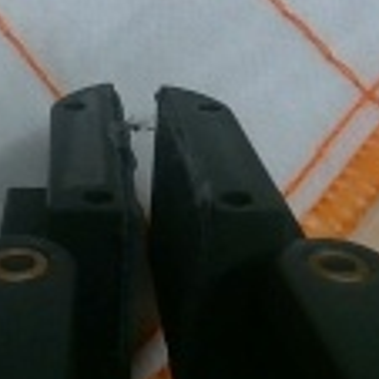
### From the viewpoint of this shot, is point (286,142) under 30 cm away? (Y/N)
Y

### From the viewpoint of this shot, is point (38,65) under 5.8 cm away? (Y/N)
N

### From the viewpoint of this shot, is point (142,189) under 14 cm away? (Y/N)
Y

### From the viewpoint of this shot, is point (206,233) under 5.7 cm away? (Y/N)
N

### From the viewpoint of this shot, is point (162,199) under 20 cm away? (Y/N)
Y

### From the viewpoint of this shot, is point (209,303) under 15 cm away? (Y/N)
Y

